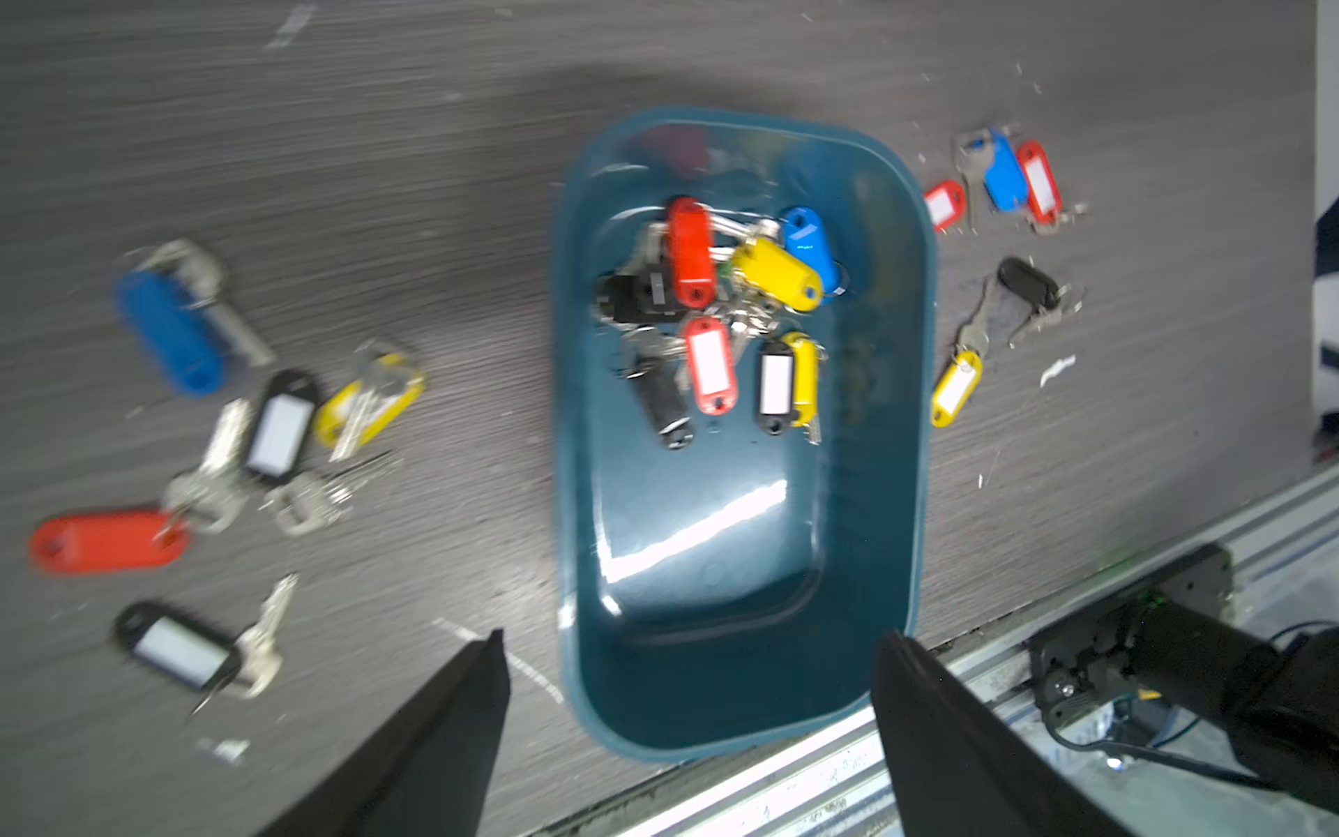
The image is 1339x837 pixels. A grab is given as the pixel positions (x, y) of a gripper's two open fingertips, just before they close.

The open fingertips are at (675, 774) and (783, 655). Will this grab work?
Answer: No

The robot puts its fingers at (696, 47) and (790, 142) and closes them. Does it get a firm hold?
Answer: No

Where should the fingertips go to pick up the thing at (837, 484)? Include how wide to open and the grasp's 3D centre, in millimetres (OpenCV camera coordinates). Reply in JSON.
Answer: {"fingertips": [[502, 418], [618, 398]], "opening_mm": 48, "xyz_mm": [-49, 1, 198]}

